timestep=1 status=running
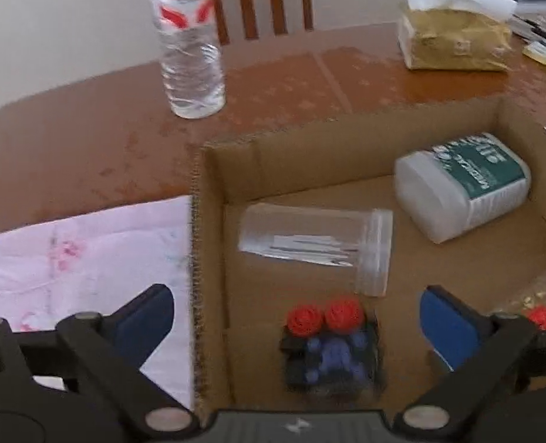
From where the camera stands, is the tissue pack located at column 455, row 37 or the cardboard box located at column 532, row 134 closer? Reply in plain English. That's the cardboard box.
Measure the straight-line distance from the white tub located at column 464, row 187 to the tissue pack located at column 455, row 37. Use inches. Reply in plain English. Around 10.6 in.
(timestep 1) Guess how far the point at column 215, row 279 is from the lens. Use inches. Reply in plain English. I'd say 10.1 in.
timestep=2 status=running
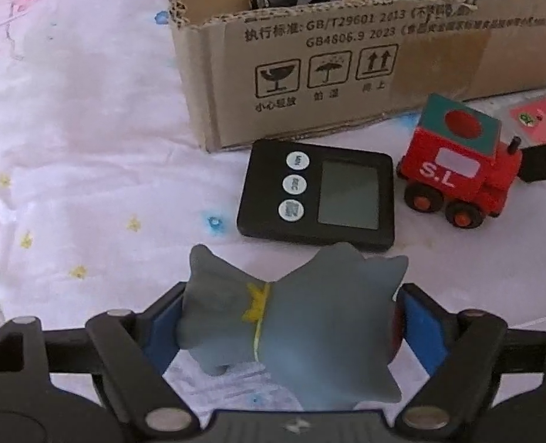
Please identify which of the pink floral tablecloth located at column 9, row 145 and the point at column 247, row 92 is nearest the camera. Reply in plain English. The point at column 247, row 92, it seems.
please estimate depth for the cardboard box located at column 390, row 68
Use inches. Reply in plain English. Approximately 7.6 in.
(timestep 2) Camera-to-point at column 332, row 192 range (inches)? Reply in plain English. I'd say 7.6 in.
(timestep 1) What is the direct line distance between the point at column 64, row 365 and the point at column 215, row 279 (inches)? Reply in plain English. It comes to 6.7 in.
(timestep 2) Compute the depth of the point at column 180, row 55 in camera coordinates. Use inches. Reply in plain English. 6.4 in or so.
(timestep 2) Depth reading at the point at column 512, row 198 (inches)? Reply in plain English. Looks like 7.9 in.
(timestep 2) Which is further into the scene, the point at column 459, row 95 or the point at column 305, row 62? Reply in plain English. I think the point at column 459, row 95.
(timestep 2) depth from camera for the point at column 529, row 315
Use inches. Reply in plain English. Approximately 6.6 in.
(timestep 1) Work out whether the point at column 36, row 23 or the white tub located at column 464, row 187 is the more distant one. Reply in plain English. Probably the point at column 36, row 23.
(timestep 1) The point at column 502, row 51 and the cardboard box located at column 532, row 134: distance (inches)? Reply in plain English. I get 8.7 in.
